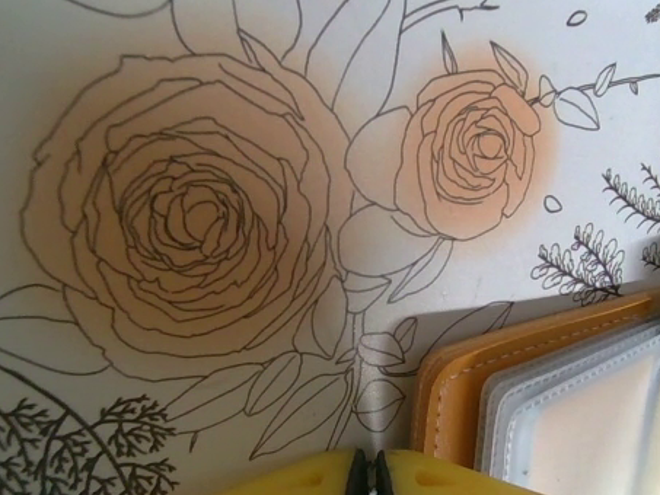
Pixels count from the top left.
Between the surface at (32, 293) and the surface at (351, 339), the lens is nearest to the surface at (32, 293).
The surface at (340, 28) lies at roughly 73 mm from the camera.
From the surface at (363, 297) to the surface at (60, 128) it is 45 mm.
